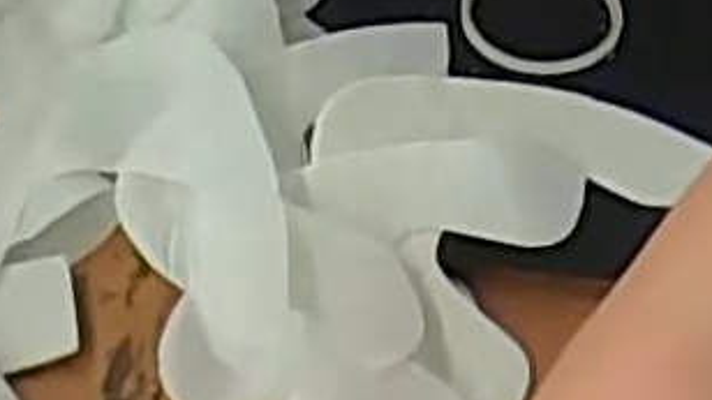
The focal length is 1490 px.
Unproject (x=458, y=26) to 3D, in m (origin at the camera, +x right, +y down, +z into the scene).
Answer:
(0.053, -0.090, 0.782)

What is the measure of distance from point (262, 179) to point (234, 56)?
0.267 feet

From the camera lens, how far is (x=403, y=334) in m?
0.670

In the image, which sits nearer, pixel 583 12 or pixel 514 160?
pixel 514 160

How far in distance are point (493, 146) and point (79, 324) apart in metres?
0.215

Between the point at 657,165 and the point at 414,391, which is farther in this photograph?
the point at 657,165

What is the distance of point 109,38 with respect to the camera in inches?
30.35

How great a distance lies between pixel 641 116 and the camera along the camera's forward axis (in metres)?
0.754

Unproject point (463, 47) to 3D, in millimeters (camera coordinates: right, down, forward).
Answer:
(55, -79, 776)

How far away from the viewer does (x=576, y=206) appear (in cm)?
72.0

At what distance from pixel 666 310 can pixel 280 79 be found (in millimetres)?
392

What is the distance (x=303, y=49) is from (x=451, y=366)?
0.190 m

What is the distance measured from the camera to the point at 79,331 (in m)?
0.697

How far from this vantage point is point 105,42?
0.770 m

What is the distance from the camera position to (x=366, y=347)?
663 mm

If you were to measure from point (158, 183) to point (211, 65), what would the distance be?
0.219 ft

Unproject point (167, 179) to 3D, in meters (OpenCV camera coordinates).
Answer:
(-0.091, -0.010, 0.722)

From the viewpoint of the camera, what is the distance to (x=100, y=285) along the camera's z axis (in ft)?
2.347

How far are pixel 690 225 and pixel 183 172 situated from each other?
0.375 meters

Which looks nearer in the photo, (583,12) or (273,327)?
(273,327)

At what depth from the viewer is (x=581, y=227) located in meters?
0.710
